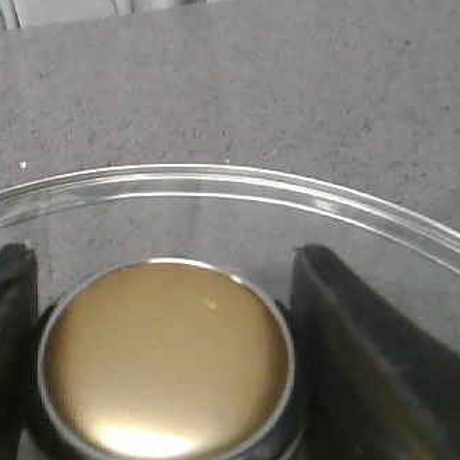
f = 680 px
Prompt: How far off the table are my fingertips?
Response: 5.7 inches

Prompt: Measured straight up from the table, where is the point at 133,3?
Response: 0.0 inches

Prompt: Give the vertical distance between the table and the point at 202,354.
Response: 6.2 inches

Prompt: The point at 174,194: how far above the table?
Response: 3.3 inches

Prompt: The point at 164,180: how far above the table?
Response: 3.4 inches

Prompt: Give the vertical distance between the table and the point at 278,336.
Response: 6.1 inches

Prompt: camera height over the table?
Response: 9.4 inches

